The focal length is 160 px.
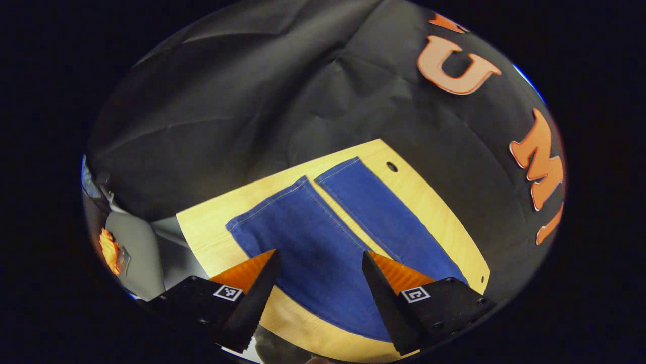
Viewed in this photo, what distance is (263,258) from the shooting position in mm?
121

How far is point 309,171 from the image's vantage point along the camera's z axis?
1.297 feet

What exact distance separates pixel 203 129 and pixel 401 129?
2.711 feet

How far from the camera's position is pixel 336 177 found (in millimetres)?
410

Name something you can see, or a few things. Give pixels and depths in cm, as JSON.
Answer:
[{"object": "light wooden table", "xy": [418, 192], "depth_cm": 55.2}]

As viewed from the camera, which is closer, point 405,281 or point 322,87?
point 405,281

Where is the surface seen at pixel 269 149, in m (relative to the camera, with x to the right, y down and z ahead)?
(-0.286, -0.215, 0.820)

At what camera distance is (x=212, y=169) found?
65.5 centimetres

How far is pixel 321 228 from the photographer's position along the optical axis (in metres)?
0.291

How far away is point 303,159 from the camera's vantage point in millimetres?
871

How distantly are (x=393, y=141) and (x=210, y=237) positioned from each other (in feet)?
2.529

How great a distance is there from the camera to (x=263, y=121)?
2.116 feet

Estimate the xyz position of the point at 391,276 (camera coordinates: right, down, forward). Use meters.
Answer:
(0.048, 0.073, 0.089)

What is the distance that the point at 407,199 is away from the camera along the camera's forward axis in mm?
483

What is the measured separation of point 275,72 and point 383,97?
1.535 feet

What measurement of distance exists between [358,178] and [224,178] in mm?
712

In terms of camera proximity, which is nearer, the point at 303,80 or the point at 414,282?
the point at 414,282

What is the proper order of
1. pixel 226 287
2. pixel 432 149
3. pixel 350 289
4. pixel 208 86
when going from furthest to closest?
pixel 432 149 > pixel 208 86 > pixel 350 289 > pixel 226 287
